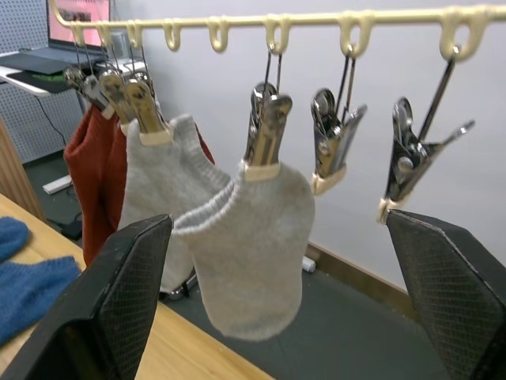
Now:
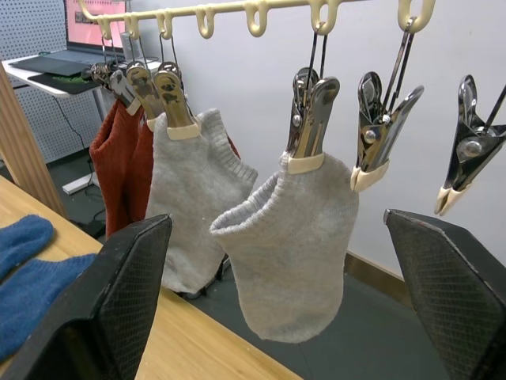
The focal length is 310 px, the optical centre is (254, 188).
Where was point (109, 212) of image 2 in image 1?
[85, 214]
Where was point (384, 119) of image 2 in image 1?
[337, 132]
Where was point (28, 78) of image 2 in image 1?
[7, 75]
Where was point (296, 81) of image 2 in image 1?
[255, 94]
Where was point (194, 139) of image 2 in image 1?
[166, 145]
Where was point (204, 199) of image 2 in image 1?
[176, 203]
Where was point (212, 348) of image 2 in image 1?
[185, 349]
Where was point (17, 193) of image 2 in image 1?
out of view
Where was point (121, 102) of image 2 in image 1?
[96, 106]
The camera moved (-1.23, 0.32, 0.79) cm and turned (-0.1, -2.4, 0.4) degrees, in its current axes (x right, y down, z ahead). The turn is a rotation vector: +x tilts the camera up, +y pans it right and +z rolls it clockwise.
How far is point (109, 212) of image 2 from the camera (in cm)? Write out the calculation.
In image 1: (85, 214)
Lens distortion: small
Corrected for the turn = (85, 214) rotated by (0.1, 2.4, -0.4) degrees = (102, 214)
Parallax in x = 102 - 109 = -7 px, too small to triangulate
Depth ~ 27.5 cm
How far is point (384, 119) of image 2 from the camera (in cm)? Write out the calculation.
In image 1: (337, 132)
Lens distortion: small
Corrected for the turn = (337, 132) rotated by (0.1, 2.4, -0.4) degrees = (351, 130)
Parallax in x = 351 - 384 = -33 px
Pixels from centre = 351 - 254 = 97 px
Depth = (focal length * move right - pixels from centre * move ahead) / parallax = (310 * (-1.23) - 97 * 0.79) / (-33) = (-381.3 - 76.63) / (-33) = -457.93 / (-33) = 13.9 cm
